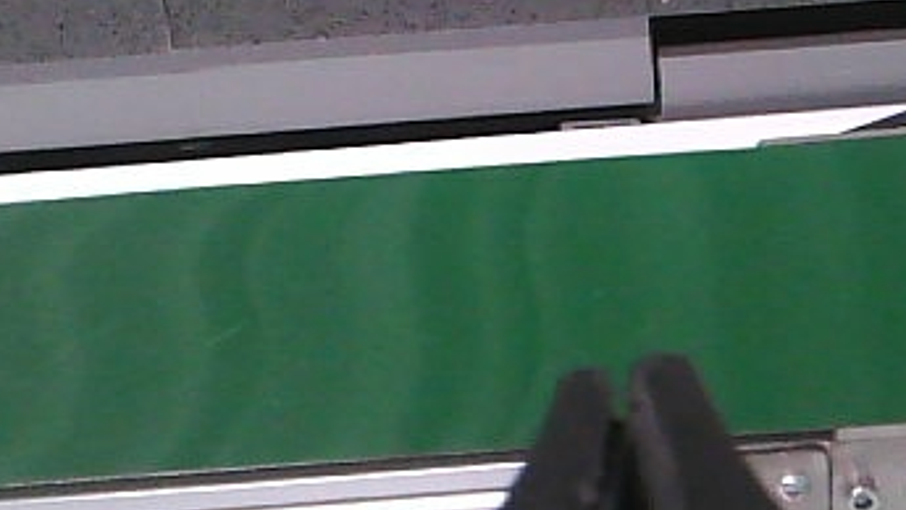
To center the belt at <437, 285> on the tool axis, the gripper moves 5.5cm left and 10.7cm down.
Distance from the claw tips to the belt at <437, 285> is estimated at 26.1cm.
